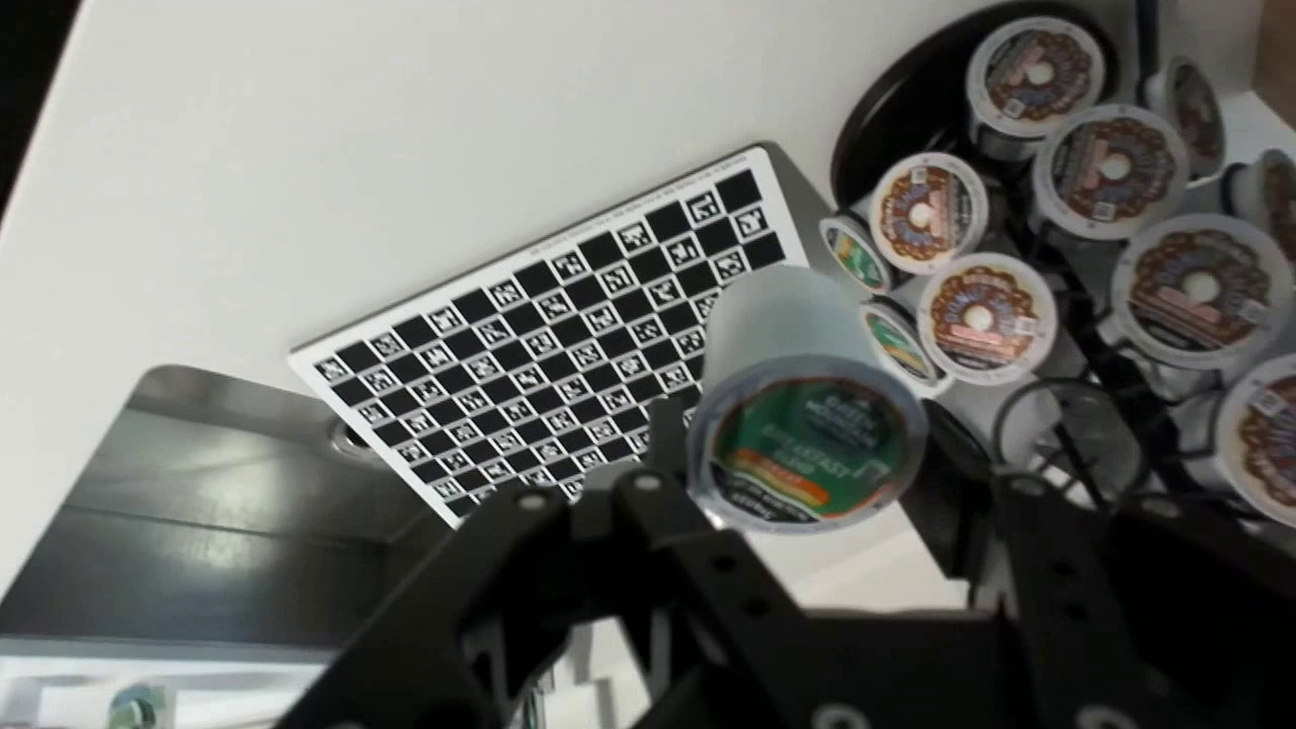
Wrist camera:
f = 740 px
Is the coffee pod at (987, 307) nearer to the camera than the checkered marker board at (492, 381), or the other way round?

The coffee pod sits closer.

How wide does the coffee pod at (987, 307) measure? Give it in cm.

The coffee pod at (987, 307): about 4.9cm.

